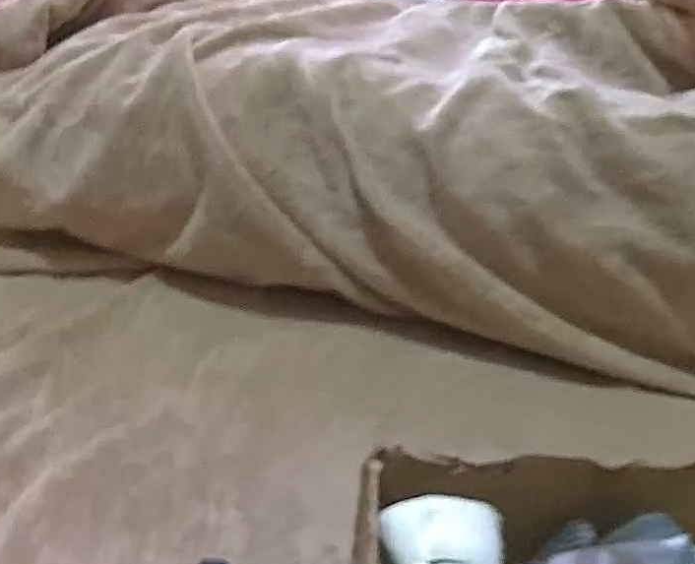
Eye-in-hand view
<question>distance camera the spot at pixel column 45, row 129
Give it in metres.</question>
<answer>0.44</answer>
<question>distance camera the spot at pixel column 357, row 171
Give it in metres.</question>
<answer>0.41</answer>
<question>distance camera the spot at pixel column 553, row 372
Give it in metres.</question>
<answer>0.40</answer>
